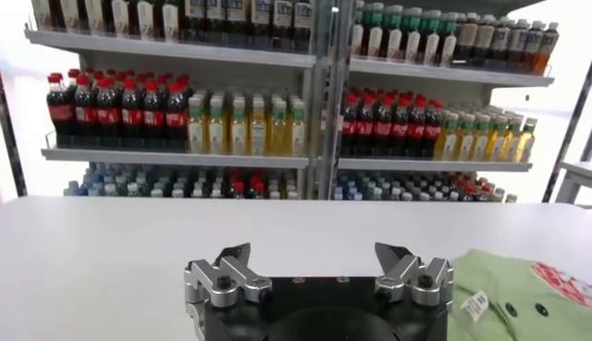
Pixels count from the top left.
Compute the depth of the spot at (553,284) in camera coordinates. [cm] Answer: Depth: 38.0 cm.
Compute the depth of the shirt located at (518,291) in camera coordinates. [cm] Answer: Depth: 33.8 cm.
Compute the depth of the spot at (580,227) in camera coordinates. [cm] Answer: Depth: 60.5 cm.
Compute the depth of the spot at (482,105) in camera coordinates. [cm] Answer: Depth: 155.8 cm.
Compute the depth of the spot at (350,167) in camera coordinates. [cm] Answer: Depth: 116.4 cm.
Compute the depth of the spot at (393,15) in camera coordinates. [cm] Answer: Depth: 108.8 cm.
